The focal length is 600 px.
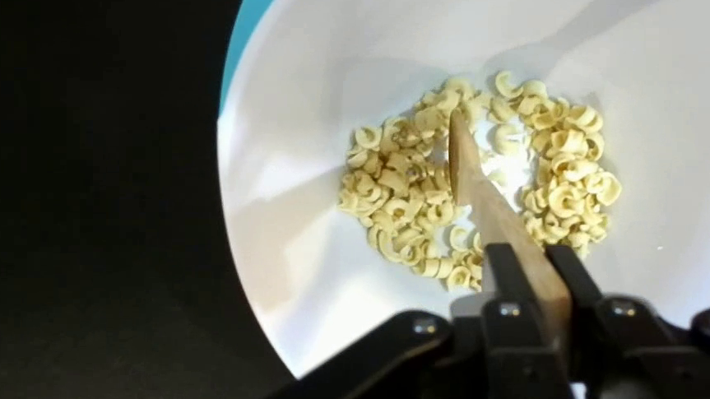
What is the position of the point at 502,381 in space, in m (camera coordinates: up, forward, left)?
(-0.029, 0.094, -0.024)

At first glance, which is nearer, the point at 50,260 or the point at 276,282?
the point at 276,282

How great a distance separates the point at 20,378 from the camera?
470 mm

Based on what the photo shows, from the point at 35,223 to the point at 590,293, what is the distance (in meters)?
0.430

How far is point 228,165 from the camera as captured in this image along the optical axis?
0.286 metres

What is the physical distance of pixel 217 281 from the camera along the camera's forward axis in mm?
457

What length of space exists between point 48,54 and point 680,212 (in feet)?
1.395

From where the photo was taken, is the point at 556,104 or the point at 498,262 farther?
the point at 556,104

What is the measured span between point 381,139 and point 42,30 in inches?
9.91

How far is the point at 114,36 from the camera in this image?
0.448 meters

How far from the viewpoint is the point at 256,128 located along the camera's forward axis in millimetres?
302

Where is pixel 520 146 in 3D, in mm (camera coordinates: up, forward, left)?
(33, 365, -102)

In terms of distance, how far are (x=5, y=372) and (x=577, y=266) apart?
18.21 inches

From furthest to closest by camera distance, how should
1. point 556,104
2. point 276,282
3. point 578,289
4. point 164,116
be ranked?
point 164,116 → point 556,104 → point 276,282 → point 578,289

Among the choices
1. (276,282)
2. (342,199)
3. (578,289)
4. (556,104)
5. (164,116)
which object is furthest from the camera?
(164,116)

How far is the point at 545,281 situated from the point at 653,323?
0.102ft

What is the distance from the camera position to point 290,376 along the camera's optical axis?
0.460 meters

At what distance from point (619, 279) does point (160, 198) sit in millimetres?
321

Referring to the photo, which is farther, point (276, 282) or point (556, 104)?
point (556, 104)

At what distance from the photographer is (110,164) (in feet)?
1.490

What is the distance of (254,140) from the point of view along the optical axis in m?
0.303

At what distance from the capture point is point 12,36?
0.452 meters

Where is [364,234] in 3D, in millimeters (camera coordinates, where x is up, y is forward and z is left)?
(-23, 394, -6)
